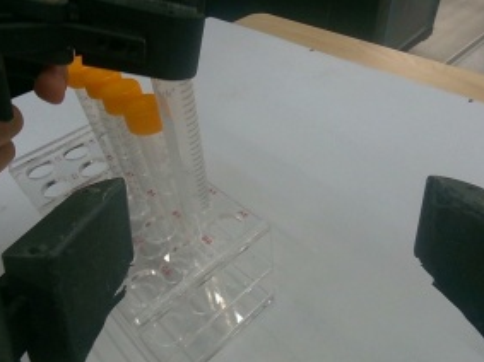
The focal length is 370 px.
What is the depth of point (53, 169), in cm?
23.1
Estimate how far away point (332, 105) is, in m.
0.38
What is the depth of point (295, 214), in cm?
28.2
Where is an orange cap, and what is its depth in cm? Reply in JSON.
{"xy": [141, 108], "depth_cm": 17.2}
